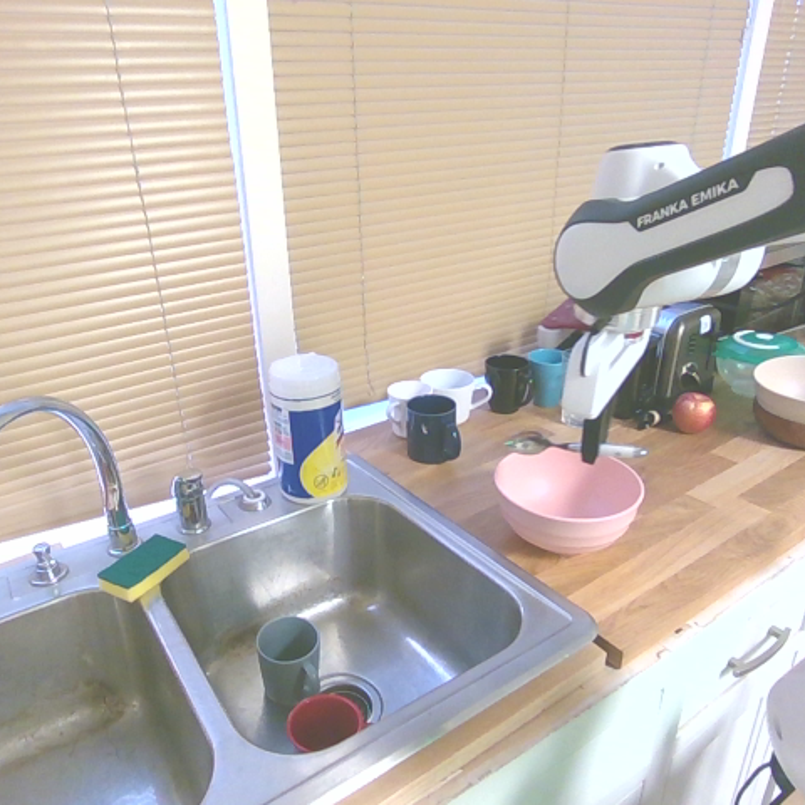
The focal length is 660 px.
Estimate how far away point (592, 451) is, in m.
0.779
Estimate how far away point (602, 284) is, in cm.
53.9
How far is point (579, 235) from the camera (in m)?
0.549
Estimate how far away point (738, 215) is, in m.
0.433
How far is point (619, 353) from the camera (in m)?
0.705
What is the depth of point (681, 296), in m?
0.563
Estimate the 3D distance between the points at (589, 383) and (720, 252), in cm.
21.7
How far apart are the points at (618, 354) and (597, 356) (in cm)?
7.0
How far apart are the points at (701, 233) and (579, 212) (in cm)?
12.1
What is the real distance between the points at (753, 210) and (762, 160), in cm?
3.0
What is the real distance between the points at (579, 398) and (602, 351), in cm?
5.2
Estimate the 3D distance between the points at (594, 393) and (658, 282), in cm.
15.5
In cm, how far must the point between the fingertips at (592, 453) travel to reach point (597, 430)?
4.5
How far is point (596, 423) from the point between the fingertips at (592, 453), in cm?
5.4
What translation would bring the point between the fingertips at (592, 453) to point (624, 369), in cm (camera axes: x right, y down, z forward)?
1.3, -9.7, -5.9
